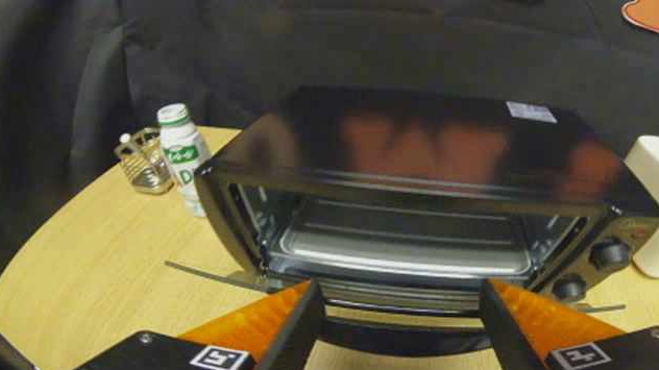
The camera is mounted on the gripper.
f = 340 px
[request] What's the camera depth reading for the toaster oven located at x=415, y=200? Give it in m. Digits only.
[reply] 0.216
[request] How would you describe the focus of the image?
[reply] The image is somewhat soft and lacks fine detail.
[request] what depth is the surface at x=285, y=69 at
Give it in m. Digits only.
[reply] 0.650
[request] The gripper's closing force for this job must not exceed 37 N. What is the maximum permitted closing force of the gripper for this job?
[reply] 37 N
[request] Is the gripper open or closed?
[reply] The gripper is open, with a clear gap between its two fingers.
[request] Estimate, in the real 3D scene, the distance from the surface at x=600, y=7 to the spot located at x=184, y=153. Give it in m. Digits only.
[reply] 0.663
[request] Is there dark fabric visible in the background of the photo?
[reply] Yes, dark fabric is visible in the background.
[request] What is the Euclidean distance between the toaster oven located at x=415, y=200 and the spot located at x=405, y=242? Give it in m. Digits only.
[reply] 0.134
